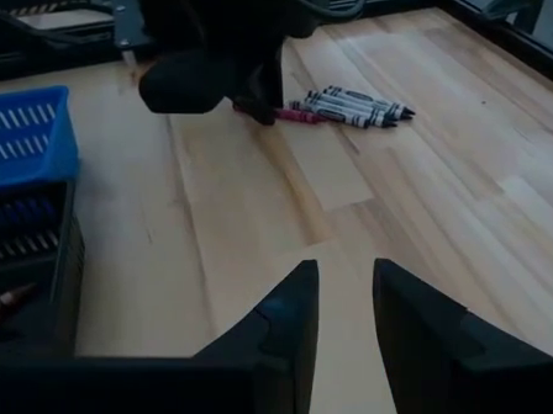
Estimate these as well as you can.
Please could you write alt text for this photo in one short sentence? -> A dark robotic gripper reaches for a row of crayons on a wooden surface.
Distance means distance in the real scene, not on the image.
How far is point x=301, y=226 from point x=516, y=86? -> 289 mm
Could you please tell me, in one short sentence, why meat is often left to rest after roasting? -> Resting lets the juices settle back through the meat, so less is lost when it is carved.
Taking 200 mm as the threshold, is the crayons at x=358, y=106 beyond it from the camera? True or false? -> true
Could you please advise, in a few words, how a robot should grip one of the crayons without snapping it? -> Gently, around the middle.
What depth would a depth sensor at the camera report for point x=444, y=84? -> 406 mm
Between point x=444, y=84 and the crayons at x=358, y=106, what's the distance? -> 107 mm
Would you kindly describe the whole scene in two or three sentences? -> A dimly lit wooden surface is seen from above a pair of dark gripper fingers. Several crayons lie side by side near the top, where another dark mechanical gripper is reaching down to a reddish-pink one. On the left are a blue slatted basket and a black one.
